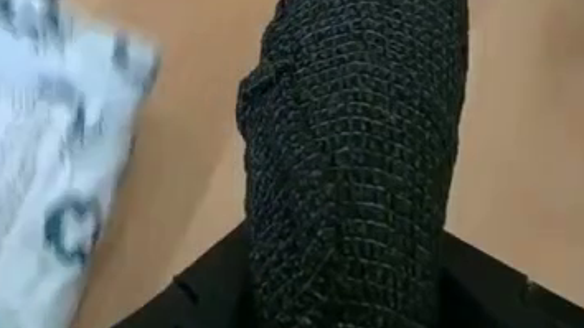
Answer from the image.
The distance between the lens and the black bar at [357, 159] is 7.5 cm.
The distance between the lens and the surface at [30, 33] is 19.3 cm.
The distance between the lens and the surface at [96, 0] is 27.9 cm.
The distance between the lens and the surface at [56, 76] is 19.0 cm.
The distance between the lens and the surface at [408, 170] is 7.6 cm.
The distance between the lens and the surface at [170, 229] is 22.1 cm.
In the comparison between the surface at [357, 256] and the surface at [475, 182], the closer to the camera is the surface at [357, 256].
